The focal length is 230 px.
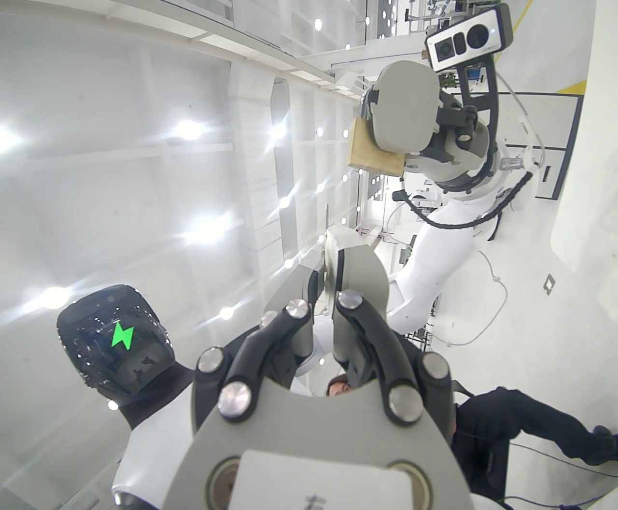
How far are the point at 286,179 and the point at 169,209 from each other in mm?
2150

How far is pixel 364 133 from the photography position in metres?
0.161

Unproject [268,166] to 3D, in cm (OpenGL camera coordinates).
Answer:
(-82.6, 134.1, -398.0)

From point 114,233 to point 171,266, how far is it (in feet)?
2.580

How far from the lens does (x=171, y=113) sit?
2752 mm

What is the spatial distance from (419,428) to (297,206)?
4.833 metres

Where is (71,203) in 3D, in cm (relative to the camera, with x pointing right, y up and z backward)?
(-253.7, 42.6, -216.8)

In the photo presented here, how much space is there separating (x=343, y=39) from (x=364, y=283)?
631.7 centimetres

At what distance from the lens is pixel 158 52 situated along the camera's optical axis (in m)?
2.471

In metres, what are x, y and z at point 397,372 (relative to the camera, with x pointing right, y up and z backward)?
(0.023, -0.036, -0.064)

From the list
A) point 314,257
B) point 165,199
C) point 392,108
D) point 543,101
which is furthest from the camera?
point 165,199

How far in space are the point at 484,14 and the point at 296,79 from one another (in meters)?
4.791

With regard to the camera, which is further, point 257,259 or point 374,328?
point 257,259

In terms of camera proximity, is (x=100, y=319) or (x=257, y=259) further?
(x=257, y=259)

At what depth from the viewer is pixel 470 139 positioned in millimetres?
170

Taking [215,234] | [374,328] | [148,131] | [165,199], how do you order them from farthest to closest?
[215,234], [165,199], [148,131], [374,328]

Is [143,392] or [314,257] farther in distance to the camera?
[143,392]

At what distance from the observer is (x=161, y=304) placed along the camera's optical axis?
10.012 ft

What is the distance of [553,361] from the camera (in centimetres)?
145.7

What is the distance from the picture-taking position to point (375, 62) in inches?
168.03

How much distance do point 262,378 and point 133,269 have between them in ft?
11.490

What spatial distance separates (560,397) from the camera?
1320mm

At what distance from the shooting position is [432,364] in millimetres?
69
